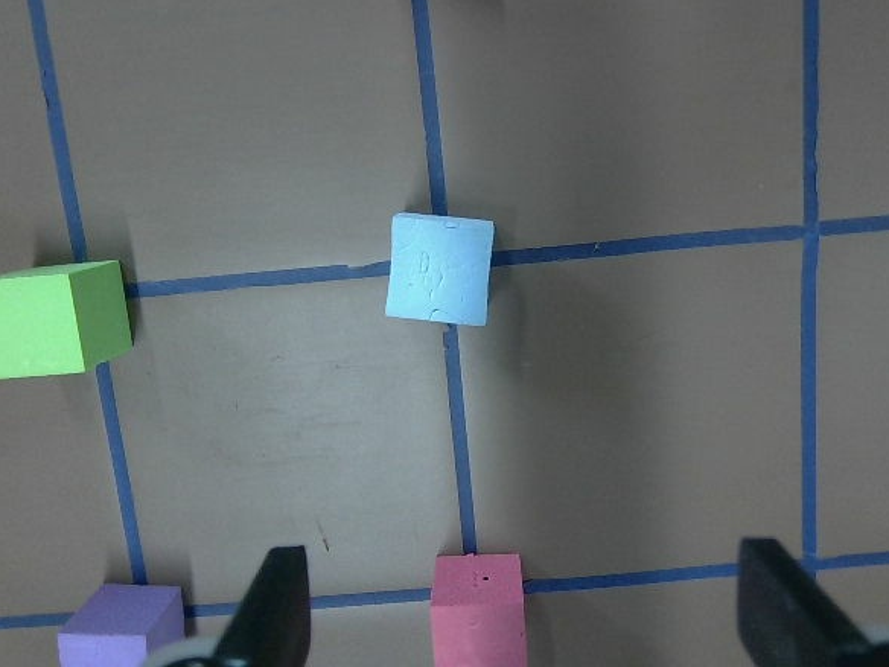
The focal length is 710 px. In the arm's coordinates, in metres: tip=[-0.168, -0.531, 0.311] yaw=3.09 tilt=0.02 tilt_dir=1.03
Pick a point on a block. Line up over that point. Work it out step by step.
Block: at (52, 320)
Going straight down, the gripper lands at: (490, 328)
Error right in the image ≈ -0.255 m
Error up in the image ≈ 0.021 m
Image right, in the arm's axes = (cos(yaw), sin(yaw)) = (cos(3.09), sin(3.09)) = (-0.999, 0.052)
Image up, in the arm's axes = (-sin(yaw), cos(yaw)) = (-0.052, -0.999)
Move = error right × image right + error up × image up = -0.255 × (-0.999, 0.052) + 0.021 × (-0.052, -0.999) = (0.254, -0.034) m
Goal = tip + move = (-0.168, -0.531) + (0.254, -0.034) = (0.086, -0.565) m
Length of the move = √(0.254² + (-0.034)²) = 0.256 m
Lined up before the move (within 0.02 m)? 0.256 ≥ 0.02, so no
